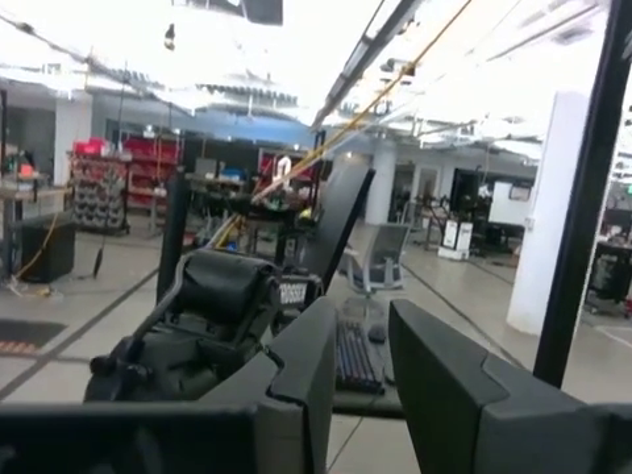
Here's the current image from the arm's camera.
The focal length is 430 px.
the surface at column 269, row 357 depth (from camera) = 0.07 m
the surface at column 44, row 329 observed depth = 2.94 m
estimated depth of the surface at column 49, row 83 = 4.68 m
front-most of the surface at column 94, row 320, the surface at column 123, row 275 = the surface at column 94, row 320
